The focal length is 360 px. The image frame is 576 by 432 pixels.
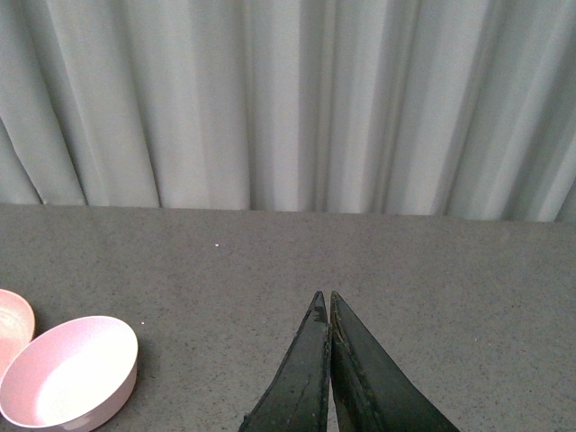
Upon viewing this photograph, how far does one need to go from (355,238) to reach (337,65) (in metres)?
0.285

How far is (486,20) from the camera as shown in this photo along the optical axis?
0.510 metres

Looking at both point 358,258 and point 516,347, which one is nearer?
point 516,347

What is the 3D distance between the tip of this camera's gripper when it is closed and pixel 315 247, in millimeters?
491

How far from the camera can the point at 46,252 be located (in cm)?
57.0

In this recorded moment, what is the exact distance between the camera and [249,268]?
0.540 meters

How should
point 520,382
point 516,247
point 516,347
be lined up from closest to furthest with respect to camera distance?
1. point 520,382
2. point 516,347
3. point 516,247

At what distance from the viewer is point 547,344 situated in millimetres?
428

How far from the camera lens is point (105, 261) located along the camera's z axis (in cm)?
55.3

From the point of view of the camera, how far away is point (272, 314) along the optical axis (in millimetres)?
464

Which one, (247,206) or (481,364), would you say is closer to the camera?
(481,364)

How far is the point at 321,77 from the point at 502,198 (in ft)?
1.330

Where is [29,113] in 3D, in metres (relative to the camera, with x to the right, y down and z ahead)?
(-0.419, -0.172, 0.574)

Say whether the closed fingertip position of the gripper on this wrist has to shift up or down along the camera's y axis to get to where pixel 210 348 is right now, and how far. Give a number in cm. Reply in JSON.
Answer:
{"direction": "down", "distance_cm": 12.8}

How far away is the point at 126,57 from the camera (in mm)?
543

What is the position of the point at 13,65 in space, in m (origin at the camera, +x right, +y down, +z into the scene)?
(-0.413, -0.234, 0.535)

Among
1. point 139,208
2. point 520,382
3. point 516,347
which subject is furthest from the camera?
point 139,208

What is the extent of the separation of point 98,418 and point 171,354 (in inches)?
3.83

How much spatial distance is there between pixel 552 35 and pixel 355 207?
0.394 metres

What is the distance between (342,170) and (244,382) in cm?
41.5

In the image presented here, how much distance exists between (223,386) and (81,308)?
0.767ft

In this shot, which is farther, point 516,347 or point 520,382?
point 516,347

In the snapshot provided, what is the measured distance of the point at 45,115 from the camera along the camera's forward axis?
587 mm

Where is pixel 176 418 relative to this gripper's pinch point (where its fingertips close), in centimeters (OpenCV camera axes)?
(-11.7, 17.1, 24.8)

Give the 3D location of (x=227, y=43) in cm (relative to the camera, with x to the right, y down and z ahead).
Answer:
(-9.1, -26.3, 53.0)

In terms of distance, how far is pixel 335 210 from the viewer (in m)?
0.715

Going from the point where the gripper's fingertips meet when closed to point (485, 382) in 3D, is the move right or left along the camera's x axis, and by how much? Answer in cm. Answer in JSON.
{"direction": "right", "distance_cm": 20.5}
